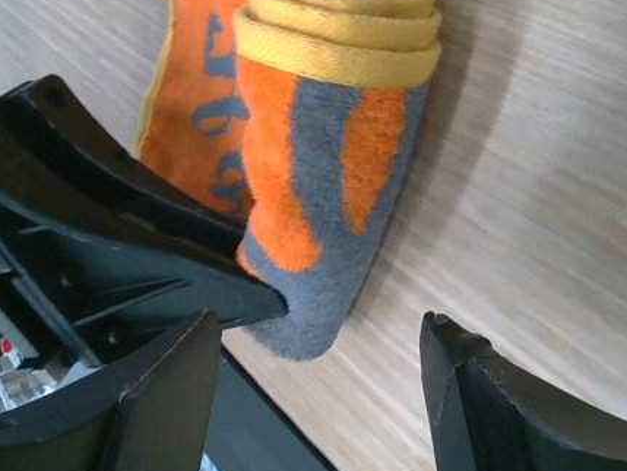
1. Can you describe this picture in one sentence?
A black gripper is holding one end of a rolled orange and grey towel with yellow edging, seen from above on a light wood-look surface.
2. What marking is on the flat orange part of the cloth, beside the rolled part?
Grey-blue lettering
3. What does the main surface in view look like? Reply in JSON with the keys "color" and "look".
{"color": "light beige", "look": "wood grain"}
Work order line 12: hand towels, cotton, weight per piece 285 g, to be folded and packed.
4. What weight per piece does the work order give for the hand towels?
285 g
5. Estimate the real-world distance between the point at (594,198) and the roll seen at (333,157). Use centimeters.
Straight line: 7 cm.
